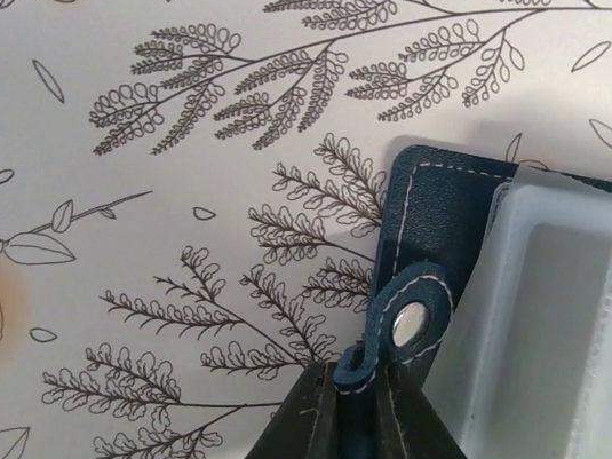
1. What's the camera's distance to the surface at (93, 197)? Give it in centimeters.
9.6
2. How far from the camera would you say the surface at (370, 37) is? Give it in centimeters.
9.6
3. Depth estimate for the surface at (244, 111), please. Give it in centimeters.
9.6
